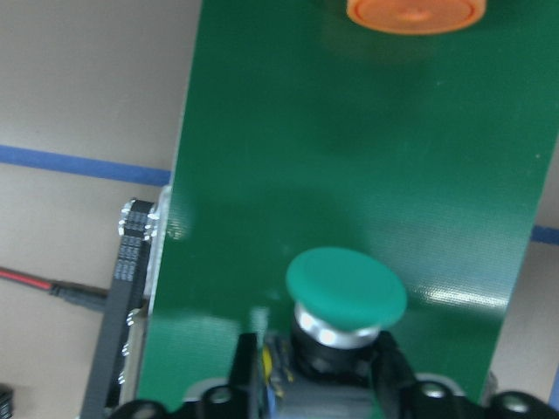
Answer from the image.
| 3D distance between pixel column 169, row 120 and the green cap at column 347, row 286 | 14.4 cm |
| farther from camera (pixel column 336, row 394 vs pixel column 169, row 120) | pixel column 169, row 120 |
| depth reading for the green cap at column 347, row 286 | 14.4 cm |
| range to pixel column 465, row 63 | 15.5 cm |
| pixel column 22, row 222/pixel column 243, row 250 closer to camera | pixel column 243, row 250 |
